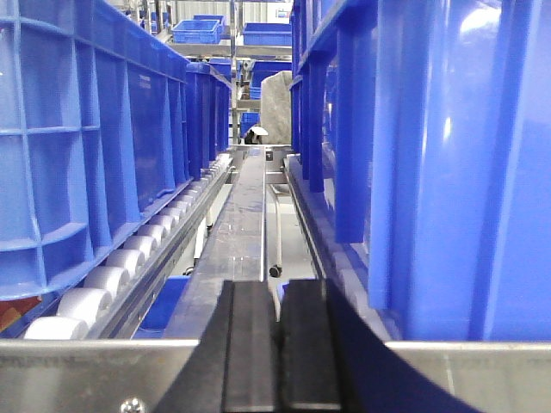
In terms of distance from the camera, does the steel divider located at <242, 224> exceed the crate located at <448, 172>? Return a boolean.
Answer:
True
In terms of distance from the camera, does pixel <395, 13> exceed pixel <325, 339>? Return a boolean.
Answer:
True
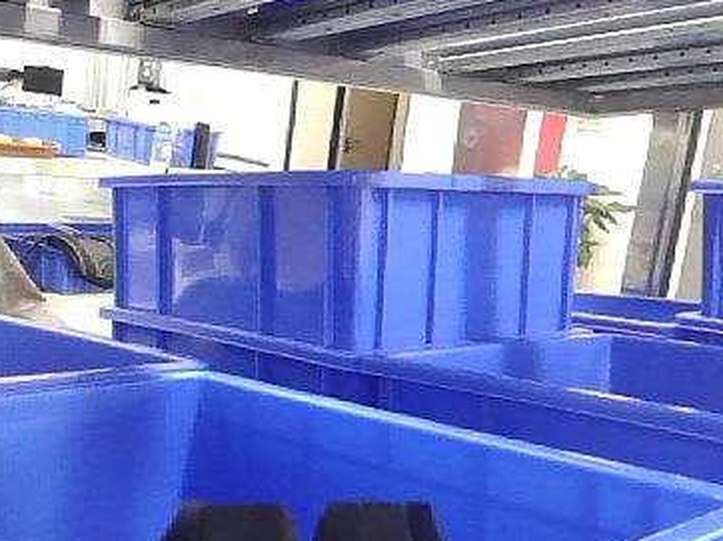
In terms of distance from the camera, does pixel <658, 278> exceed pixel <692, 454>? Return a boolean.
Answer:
True
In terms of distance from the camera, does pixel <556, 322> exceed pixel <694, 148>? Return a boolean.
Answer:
False
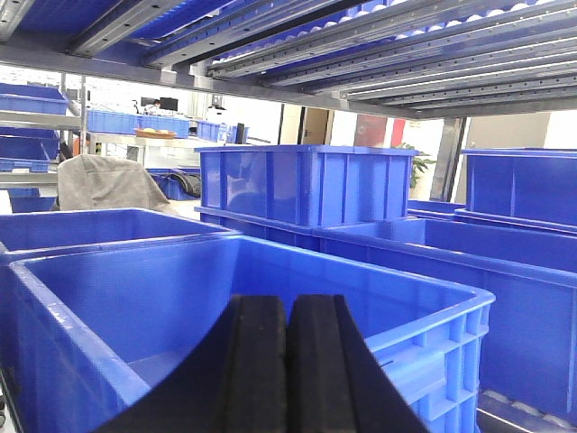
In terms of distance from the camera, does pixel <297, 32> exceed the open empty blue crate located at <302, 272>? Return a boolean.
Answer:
True
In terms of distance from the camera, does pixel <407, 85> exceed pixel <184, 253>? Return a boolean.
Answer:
True
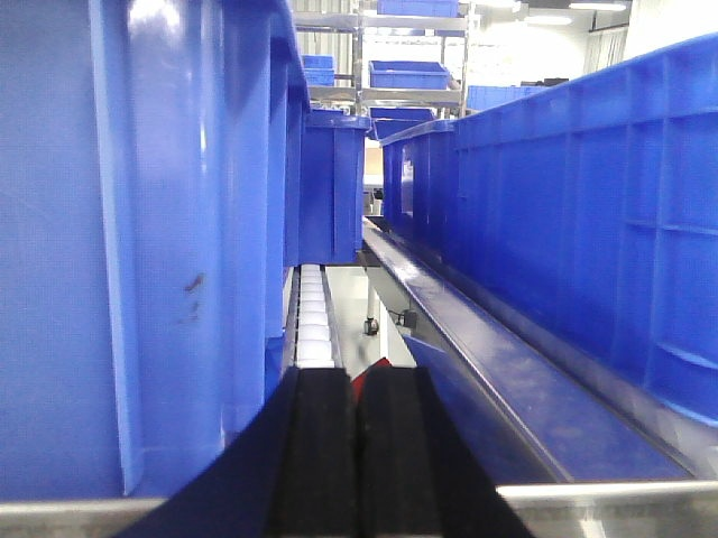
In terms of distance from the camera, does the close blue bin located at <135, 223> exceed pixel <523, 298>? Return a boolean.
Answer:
False
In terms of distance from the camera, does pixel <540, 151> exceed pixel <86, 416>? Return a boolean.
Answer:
True
